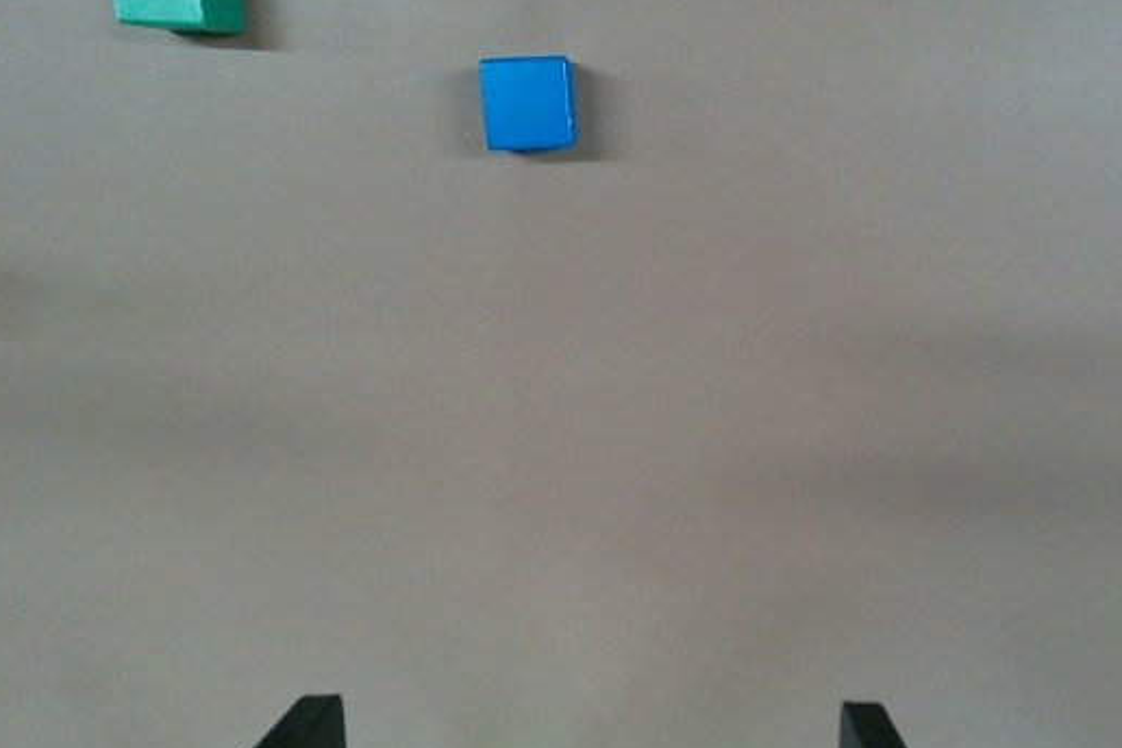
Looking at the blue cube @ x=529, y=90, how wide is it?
Approximately 5.2 cm.
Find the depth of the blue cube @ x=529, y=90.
Its depth is about 47.5 cm.
